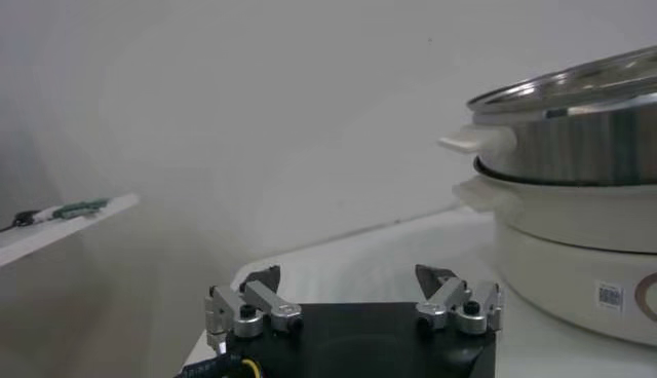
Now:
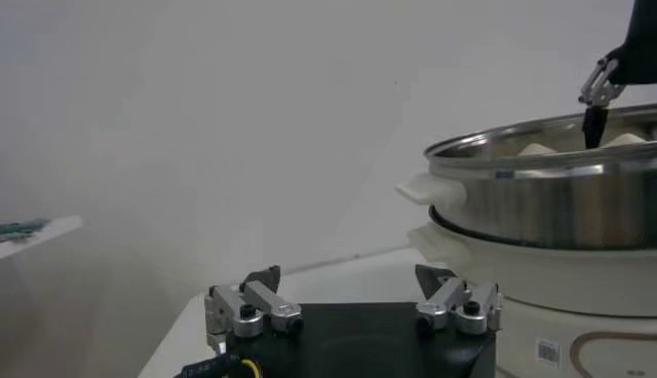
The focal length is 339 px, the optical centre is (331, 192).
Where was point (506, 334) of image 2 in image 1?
[562, 281]
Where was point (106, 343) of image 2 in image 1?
[169, 311]
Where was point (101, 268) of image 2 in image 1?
[158, 243]
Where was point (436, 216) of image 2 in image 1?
[482, 167]
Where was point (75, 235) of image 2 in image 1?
[134, 213]
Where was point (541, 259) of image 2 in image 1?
[600, 199]
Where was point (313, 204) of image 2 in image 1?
[352, 172]
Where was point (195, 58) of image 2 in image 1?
[228, 33]
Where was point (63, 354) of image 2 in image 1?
[134, 321]
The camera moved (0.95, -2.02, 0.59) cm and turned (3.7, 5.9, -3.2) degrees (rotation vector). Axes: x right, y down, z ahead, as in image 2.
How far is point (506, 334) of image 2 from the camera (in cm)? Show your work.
Match in image 1: (562, 281)
Lens distortion: small
Corrected for the turn = (562, 281) rotated by (-3.7, -5.9, 3.2) degrees = (512, 310)
Shift in y = 310 - 334 = -24 px
Pixels from centre = 310 - 192 = 118 px
Depth = (focal length * move down - pixels from centre * move ahead) / shift = (339 * (-2.02) - 118 * 0.59) / (-24) = (-684.78 - 69.62) / (-24) = -754.4 / (-24) = 31.4 cm
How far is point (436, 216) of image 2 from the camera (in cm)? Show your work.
Match in image 1: (482, 167)
Lens distortion: small
Corrected for the turn = (482, 167) rotated by (-3.7, -5.9, 3.2) degrees = (442, 197)
Shift in y = 197 - 216 = -19 px
Pixels from centre = 197 - 192 = 5 px
Depth = (focal length * move down - pixels from centre * move ahead) / shift = (339 * (-2.02) - 5 * 0.59) / (-19) = (-684.78 - 2.95) / (-19) = -687.73 / (-19) = 36.2 cm
